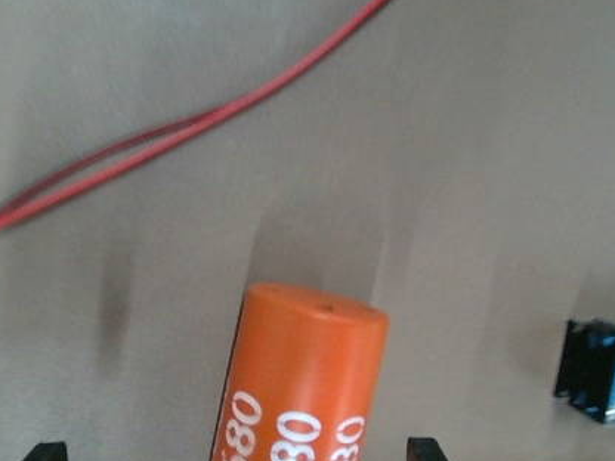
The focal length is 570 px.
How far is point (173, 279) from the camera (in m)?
0.19
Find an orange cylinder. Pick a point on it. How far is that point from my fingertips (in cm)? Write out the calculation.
Where the fingertips would meet: pixel (240, 453), depth ~ 16.4 cm
Orange cylinder: pixel (294, 444), depth ~ 16.0 cm
Ahead = object depth - fingertip depth = 16.0 - 16.4 = -0.4 cm
Right of the fingertips ~ 1.5 cm
Down from the fingertips ~ -0.4 cm
Total distance = sqrt(ahead**2 + right**2 + down**2) = sqrt((-0.4)**2 + 1.5**2 + (-0.4)**2) = 1.6 cm
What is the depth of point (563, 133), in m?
0.22
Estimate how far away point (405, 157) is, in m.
0.20
